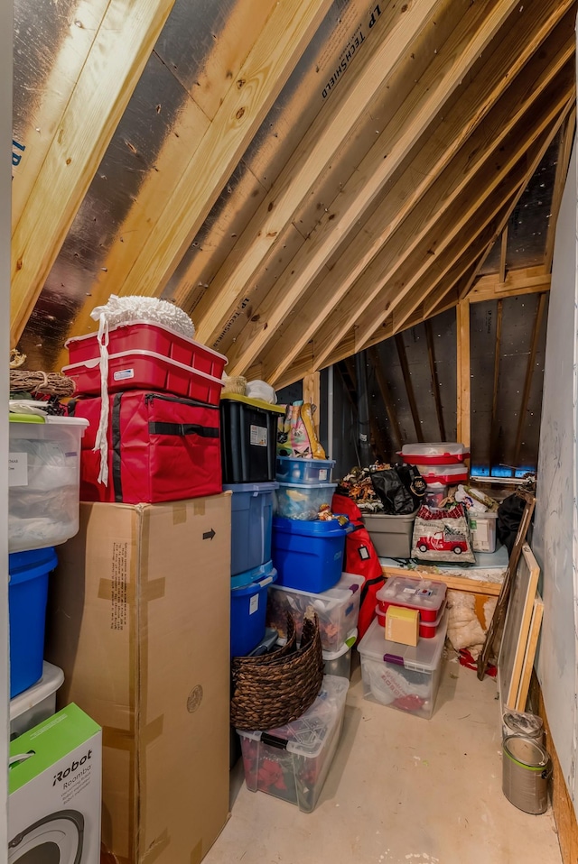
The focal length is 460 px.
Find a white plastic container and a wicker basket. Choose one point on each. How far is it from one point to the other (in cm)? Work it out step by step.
White plastic container: at (42, 481), depth ≈ 112.6 cm
Wicker basket: at (278, 681), depth ≈ 164.6 cm
Difference in the image plane ≈ 95.5 cm
Depth difference = 164.6 − 112.6 = 52.0 cm
Straight-line distance = √(difference in the image plane² + depth difference²) = √(95.5² + 52.0²) = 108.7 cm
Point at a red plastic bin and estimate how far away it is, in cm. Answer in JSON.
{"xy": [149, 343], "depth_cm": 135.2}
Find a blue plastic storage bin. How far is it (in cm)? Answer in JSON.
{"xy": [28, 615], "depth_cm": 114.1}
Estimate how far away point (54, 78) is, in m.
1.230
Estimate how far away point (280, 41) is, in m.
1.315
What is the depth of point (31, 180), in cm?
135.6
